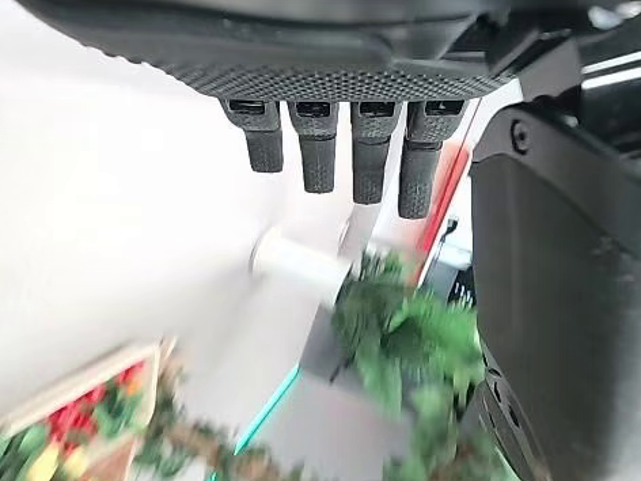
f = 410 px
[request] ok so point [268, 250] and point [615, 458], which one is further away from the camera in this shot
[reply] point [268, 250]
[request] Which lies at a shorter distance from the camera: point [520, 396] or point [537, 154]?
[reply] point [537, 154]
[request] Depth to point [611, 382], please.
[reply] 6.1 centimetres
[request] depth from camera for point [315, 22]
[reply] 5.3 centimetres
[request] What's the camera depth reading for point [592, 423]?
[reply] 6.6 centimetres
